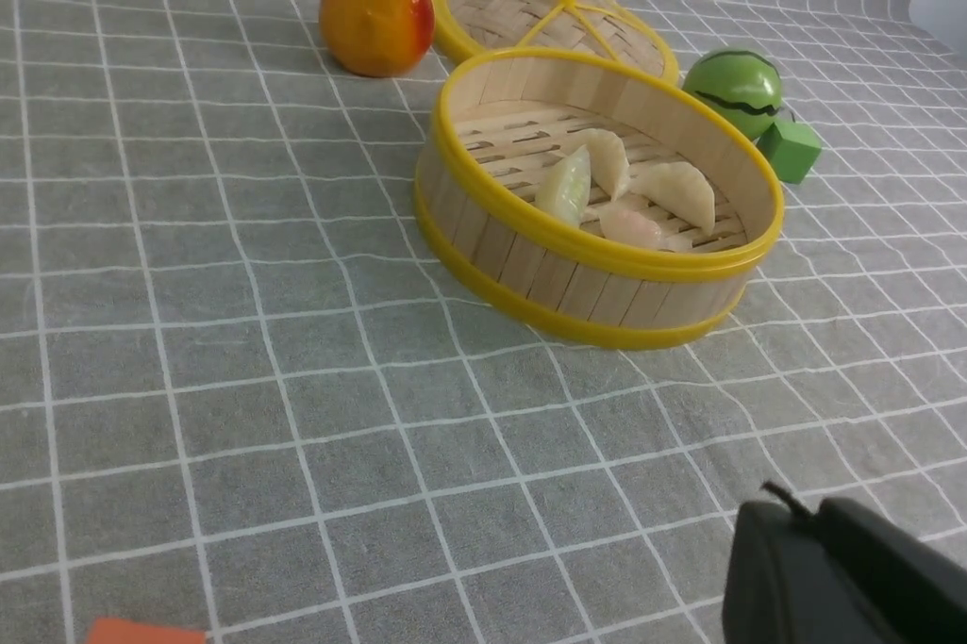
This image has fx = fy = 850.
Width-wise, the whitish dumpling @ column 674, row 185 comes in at 31 millimeters.
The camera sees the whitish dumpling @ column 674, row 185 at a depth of 544 millimeters.
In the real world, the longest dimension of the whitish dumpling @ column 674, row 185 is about 50 millimeters.
